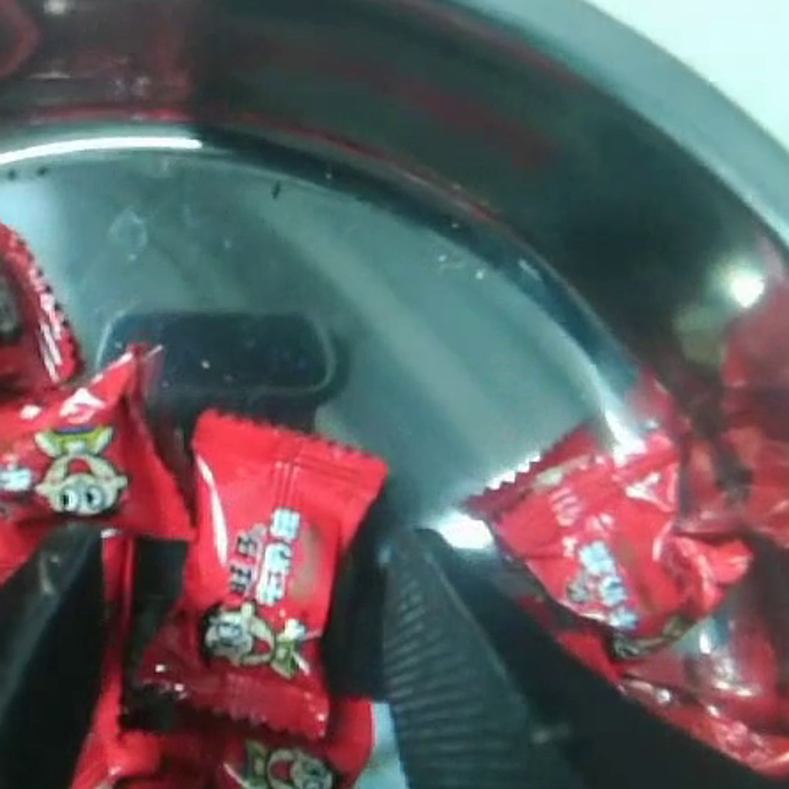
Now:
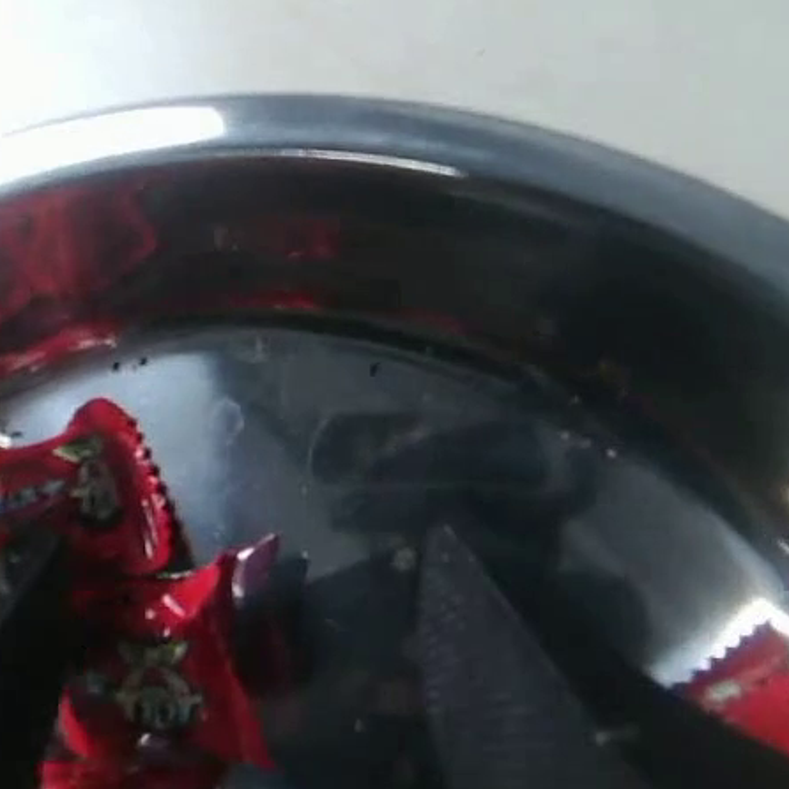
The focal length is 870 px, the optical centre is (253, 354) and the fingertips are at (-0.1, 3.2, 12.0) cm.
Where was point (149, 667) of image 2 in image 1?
[72, 457]
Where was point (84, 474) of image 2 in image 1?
out of view
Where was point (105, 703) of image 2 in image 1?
[26, 496]
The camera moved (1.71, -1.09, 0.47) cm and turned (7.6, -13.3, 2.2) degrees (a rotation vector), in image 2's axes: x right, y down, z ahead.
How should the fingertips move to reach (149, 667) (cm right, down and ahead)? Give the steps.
In image 1: (72, 457)
Lens distortion: small
Without the rotation = (72, 457) rotated by (-7.6, 13.3, -2.2) degrees = (281, 577)
Parallax in x = 281 - 149 = 132 px
Pixels from centre = 281 - 253 = 28 px
Depth = (focal length * move right - pixels from centre * move ahead) / parallax = (870 * 1.71 - 28 * 0.47) / 132 = (1487.7 - 13.16) / 132 = 1474.54 / 132 = 11.2 cm
Right of the camera = (x - centre x) * depth / focal length = (149 - 253) * 11.2 / 870 = -1.3 cm
Down from the camera = (y - centre y) * depth / focal length = (667 - 354) * 11.2 / 870 = 4.0 cm
From the fingertips = (right, down, depth) - fingertips = (-1.3, 4.0, 11.2) - (-0.1, 3.2, 12.0) = (-1.2, 0.8, -0.8) cm
Between the fingers? yes
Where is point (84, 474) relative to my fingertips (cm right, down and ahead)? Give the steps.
In image 1: out of view, so can't triangulate
Depth by eye: about 13.1 cm
Right of the camera = (x - centre x) * depth / focal length = (84 - 253) * 13.1 / 870 = -2.5 cm
Down from the camera = (y - centre y) * depth / focal length = (474 - 354) * 13.1 / 870 = 1.8 cm
From the fingertips = (right, down, depth) - fingertips = (-2.5, 1.8, 13.1) - (-0.1, 3.2, 12.0) = (-2.4, -1.4, 1.1) cm
Between the fingers? no
